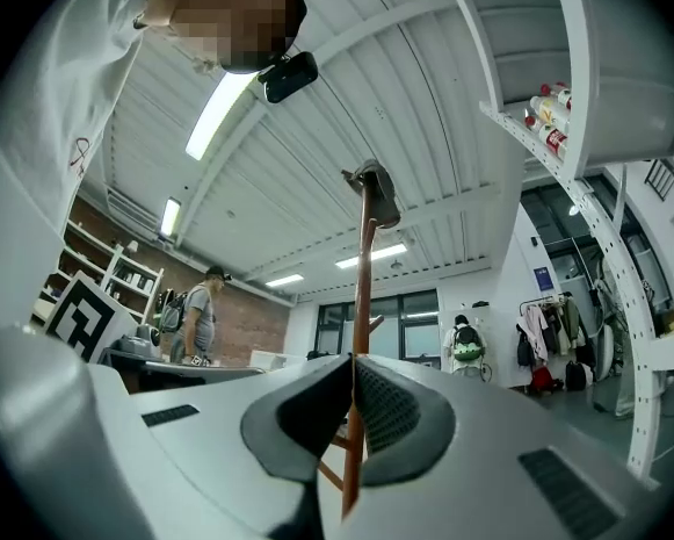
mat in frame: False.
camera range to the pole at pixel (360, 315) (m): 0.34
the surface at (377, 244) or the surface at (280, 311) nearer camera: surface at (377, 244)
